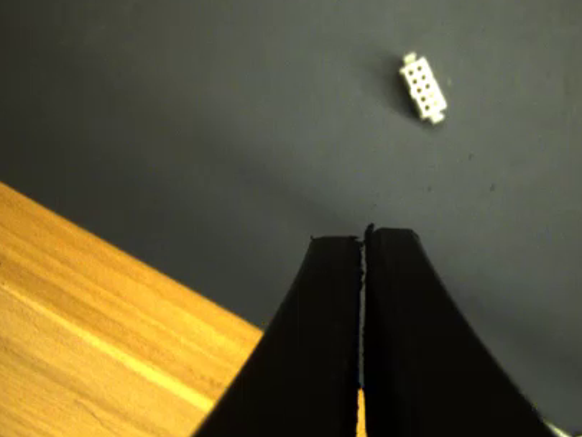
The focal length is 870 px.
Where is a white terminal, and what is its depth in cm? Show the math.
Pixel: (428, 98)
Edges: (408, 54), (439, 122)
Size in pixels = sqrt((439 - 408)^2 + (122 - 54)^2) = 75 px
Physical size ≈ 2.8 cm
Distance = focal length * physical size / size in pixels = 870 * 2.8 / 75 = 32.5 cm
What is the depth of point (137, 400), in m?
0.346
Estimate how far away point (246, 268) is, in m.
0.340
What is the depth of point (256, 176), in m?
0.336
